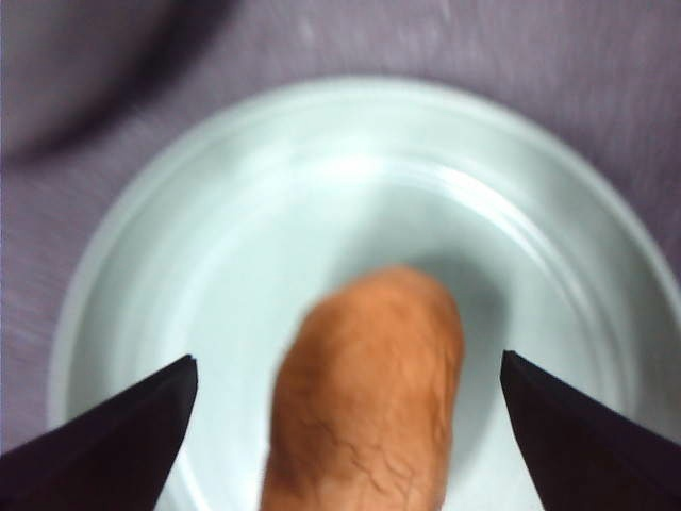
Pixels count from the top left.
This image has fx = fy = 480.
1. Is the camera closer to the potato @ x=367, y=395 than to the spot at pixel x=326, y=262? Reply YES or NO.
YES
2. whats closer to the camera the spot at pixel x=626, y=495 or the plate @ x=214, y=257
the spot at pixel x=626, y=495
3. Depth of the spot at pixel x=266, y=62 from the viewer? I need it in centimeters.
19.6 centimeters
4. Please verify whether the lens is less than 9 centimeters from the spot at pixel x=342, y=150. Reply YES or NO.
NO
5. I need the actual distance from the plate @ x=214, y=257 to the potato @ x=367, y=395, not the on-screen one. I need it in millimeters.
92 millimeters
